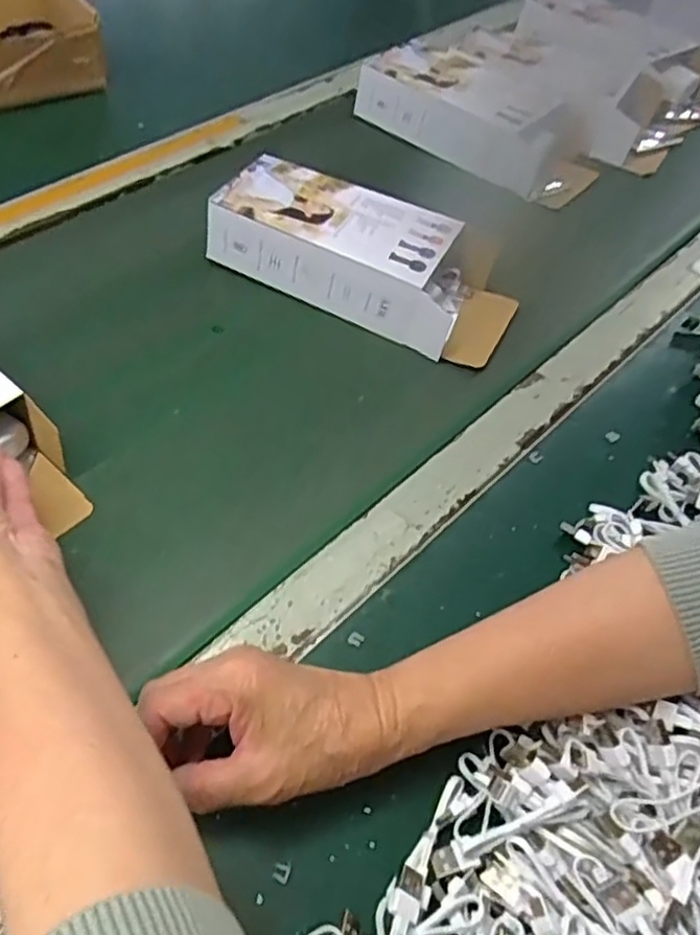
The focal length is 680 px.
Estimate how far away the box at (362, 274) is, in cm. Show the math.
Endpoints: (213, 193), (510, 324)
Physical size ~ 27.1 cm
Apparent size = sqrt((510 - 213)**2 + (324 - 193)**2) = 325 px
Depth = focal length * physical size / apparent size = 680 * 27.1 / 325 = 56.7 cm
